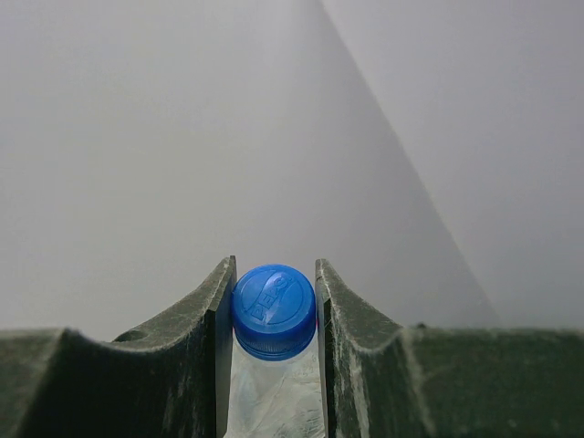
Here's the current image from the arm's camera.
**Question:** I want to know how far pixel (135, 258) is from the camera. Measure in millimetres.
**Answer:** 409 mm

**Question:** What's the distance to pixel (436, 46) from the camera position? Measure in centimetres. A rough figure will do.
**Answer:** 39 cm

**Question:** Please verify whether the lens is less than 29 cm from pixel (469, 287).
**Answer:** No

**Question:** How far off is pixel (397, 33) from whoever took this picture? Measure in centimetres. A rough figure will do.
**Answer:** 40 cm

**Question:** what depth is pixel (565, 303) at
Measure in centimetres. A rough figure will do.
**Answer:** 43 cm

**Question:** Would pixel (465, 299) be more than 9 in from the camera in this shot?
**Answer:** Yes

